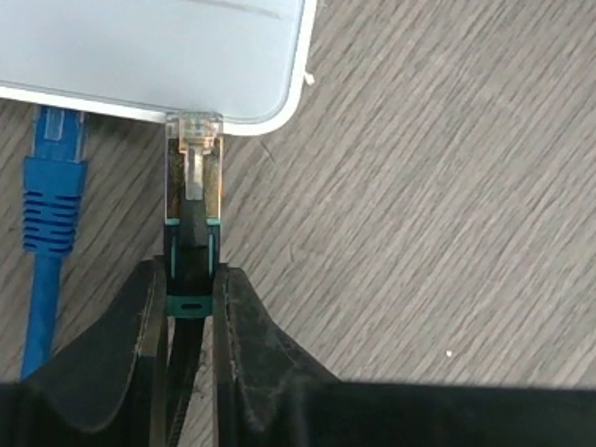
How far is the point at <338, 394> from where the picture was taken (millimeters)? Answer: Depth: 36 mm.
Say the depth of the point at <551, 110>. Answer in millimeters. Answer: The depth is 173 mm.
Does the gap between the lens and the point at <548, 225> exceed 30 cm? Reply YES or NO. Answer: NO
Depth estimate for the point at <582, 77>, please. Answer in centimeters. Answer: 17.3 cm, roughly.
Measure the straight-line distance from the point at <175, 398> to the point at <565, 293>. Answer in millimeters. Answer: approx 101 mm
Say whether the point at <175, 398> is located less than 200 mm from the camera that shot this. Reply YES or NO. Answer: YES
